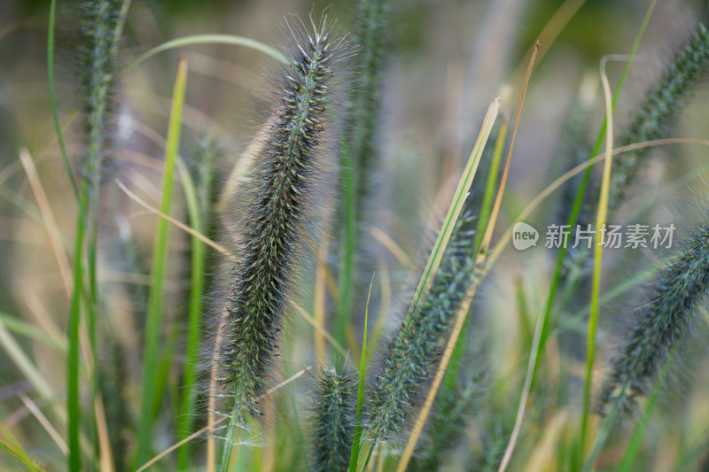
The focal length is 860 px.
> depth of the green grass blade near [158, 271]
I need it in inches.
Around 12.5 in.
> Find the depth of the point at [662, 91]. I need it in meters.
Around 0.319 m.
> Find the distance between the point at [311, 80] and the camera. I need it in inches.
Around 9.4 in.
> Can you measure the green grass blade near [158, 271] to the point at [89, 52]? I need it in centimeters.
Around 8.3 cm.
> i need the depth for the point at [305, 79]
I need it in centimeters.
Around 23.9 cm.
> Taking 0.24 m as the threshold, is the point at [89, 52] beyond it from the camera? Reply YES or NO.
YES.
